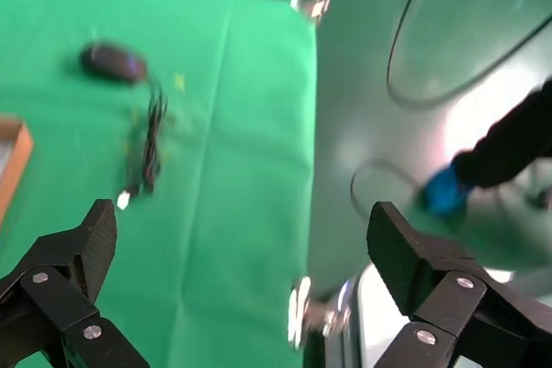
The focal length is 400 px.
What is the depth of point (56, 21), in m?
0.651
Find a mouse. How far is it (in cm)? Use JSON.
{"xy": [109, 61], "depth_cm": 58.4}
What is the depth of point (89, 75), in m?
0.603
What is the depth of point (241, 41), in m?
0.677
